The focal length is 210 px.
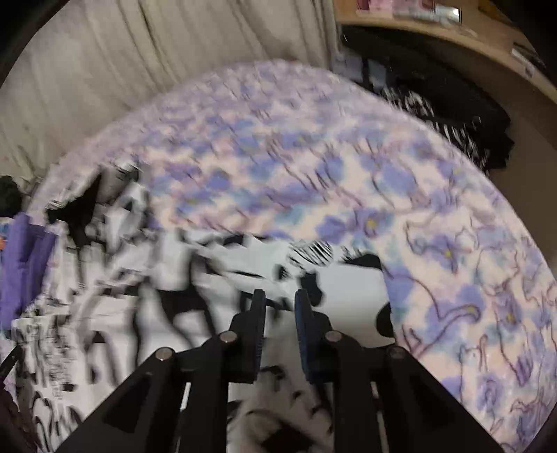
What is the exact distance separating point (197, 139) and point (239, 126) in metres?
0.09

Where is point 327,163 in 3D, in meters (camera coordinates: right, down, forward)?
(0.063, -0.101, 0.265)

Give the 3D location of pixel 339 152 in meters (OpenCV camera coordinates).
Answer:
(0.086, -0.124, 0.275)

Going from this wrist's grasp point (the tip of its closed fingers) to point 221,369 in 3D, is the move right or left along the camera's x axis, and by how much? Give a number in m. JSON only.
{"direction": "left", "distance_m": 0.021}

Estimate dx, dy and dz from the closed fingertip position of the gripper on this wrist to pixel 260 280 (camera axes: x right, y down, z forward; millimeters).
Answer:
(-16, -3, 48)

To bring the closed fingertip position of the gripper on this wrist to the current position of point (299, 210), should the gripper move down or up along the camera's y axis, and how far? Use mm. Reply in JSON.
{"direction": "up", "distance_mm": 68}

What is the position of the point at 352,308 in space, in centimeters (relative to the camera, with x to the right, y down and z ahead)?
(5.4, 5.1, 14.6)

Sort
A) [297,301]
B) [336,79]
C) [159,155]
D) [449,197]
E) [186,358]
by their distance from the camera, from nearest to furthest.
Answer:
[186,358] → [297,301] → [449,197] → [159,155] → [336,79]

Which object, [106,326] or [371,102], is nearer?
[106,326]

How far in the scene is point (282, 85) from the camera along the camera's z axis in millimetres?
463

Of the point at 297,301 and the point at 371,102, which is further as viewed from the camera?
the point at 371,102

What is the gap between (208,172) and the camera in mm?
293

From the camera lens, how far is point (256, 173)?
0.27m

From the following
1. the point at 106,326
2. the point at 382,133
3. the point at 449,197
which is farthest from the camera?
the point at 382,133

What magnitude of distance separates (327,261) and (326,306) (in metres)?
0.04

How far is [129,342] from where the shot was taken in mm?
154

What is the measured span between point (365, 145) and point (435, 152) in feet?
0.39

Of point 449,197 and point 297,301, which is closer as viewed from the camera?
point 297,301

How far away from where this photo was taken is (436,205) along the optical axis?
0.20m

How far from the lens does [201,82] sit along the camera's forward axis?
0.65m

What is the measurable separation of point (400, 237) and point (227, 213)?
0.19m

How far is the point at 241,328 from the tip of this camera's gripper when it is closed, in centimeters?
4.3

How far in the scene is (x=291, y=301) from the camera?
160 mm

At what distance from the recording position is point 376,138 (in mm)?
280

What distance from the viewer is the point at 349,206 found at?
0.22 m

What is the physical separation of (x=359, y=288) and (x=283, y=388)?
0.09m

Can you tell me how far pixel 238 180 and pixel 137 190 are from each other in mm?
170
